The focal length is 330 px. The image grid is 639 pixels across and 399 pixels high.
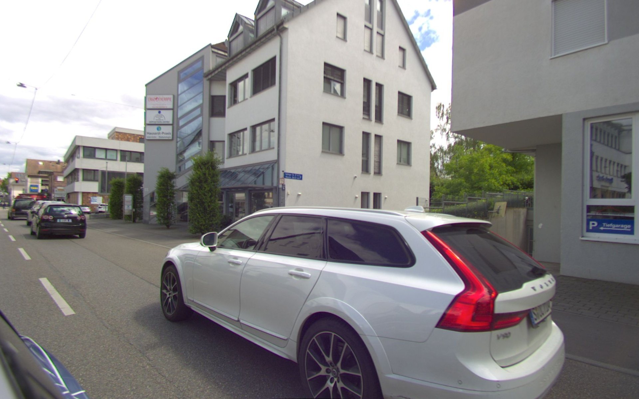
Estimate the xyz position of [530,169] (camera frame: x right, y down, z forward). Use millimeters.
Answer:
(23227, -3036, 35775)

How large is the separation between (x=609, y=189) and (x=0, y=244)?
18649 millimetres

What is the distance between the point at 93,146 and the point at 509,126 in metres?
61.7

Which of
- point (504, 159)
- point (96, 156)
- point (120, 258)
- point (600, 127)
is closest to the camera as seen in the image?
point (600, 127)

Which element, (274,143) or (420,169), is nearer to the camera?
(274,143)

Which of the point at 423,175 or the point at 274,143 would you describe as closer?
the point at 274,143

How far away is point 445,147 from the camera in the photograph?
183 ft

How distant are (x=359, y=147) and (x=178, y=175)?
13140 millimetres

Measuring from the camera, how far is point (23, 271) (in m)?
7.28

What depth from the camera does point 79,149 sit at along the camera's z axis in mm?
54622

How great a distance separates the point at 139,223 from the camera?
87.1 feet

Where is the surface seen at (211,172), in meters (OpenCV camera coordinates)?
(-4.96, -1.21, 16.02)

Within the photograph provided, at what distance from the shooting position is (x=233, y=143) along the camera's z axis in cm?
2190

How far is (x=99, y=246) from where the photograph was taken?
40.3ft

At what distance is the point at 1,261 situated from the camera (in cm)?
861

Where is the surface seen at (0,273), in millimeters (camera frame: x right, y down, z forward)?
(-6705, 1561, 7085)

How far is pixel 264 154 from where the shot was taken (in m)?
17.9

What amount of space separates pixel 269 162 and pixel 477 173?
2013 cm

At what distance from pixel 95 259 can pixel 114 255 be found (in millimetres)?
760

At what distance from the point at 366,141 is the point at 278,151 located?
6.70 m

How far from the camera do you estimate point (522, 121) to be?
8.62 m

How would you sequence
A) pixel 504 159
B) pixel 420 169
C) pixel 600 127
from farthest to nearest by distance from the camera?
pixel 504 159, pixel 420 169, pixel 600 127

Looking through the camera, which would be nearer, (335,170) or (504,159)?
(335,170)
